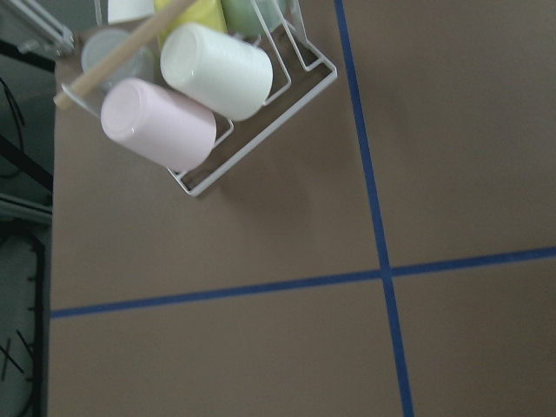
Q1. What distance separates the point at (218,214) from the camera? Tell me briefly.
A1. From the lens, the point at (218,214) is about 45.1 centimetres away.

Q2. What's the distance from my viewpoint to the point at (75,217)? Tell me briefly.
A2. The point at (75,217) lies at roughly 47.4 centimetres from the camera.

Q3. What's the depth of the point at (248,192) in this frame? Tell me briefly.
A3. The point at (248,192) is at a depth of 45.0 centimetres.

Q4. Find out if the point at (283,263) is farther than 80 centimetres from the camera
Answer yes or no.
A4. No

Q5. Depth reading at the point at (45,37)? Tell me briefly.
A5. The point at (45,37) sits 48.1 centimetres from the camera.

